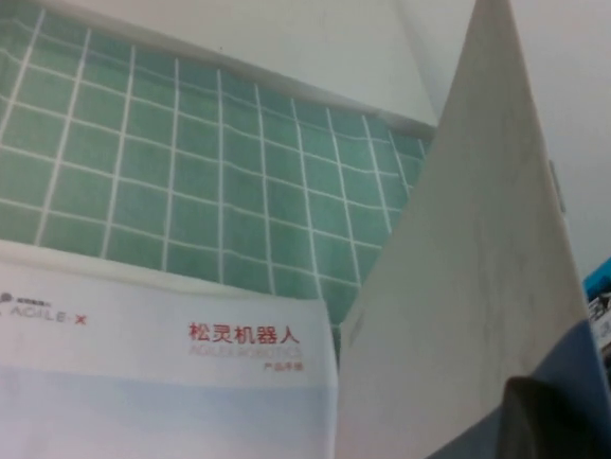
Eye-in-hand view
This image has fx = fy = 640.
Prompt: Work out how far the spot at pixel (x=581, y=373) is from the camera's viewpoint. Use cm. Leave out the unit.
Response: 10.0

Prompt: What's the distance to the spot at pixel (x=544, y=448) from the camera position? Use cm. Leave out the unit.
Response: 8.7

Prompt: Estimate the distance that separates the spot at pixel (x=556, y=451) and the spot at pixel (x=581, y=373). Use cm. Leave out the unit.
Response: 1.8

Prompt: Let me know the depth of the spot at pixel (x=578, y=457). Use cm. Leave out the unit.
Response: 8.5

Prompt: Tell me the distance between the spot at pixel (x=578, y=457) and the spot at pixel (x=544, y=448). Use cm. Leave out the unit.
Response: 0.4

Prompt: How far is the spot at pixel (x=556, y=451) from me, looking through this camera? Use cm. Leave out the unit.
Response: 8.6

